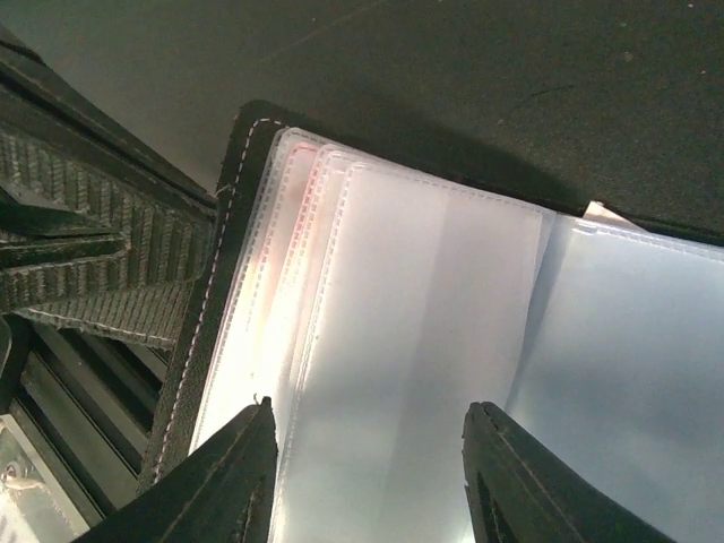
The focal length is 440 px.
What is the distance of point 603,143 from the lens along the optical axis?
0.112 m

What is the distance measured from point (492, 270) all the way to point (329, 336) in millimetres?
42

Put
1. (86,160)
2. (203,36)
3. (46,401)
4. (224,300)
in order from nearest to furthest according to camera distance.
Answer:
(86,160)
(224,300)
(203,36)
(46,401)

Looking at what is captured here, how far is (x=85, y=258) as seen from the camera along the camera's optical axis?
8.5cm

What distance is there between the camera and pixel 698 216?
0.102 m

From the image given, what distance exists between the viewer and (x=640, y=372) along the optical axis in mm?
99

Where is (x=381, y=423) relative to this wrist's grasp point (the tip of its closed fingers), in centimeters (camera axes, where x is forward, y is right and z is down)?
(1.2, 0.3, 0.4)

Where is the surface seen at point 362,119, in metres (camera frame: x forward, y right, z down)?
(0.145, 0.002, -0.050)

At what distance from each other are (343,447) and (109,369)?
5.62 inches

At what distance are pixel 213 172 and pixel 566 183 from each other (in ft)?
0.420

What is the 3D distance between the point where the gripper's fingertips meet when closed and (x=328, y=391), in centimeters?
1.5

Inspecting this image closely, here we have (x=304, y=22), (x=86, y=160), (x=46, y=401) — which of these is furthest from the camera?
(x=46, y=401)

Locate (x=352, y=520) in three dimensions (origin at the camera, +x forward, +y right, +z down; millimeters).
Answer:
(108, -1, 61)

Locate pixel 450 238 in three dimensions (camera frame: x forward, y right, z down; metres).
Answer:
(0.106, 0.022, -0.008)

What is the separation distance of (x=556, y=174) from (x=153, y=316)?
4.27 inches

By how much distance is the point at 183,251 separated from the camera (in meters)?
0.089

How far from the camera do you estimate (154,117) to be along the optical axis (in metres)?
0.194

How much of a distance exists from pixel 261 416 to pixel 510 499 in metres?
0.046

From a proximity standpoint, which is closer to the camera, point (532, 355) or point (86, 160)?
point (86, 160)

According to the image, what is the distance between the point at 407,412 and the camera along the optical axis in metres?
0.108

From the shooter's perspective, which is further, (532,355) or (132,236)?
(532,355)

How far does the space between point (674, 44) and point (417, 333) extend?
0.305 ft

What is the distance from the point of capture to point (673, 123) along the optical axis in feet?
0.344

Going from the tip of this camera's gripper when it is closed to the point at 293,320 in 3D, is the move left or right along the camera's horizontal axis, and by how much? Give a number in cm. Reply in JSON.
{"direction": "left", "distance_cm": 1.8}

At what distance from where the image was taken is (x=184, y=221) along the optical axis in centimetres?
8.5

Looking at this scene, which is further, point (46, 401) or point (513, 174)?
point (46, 401)

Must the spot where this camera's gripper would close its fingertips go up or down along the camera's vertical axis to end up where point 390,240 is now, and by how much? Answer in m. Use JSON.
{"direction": "up", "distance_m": 0.041}
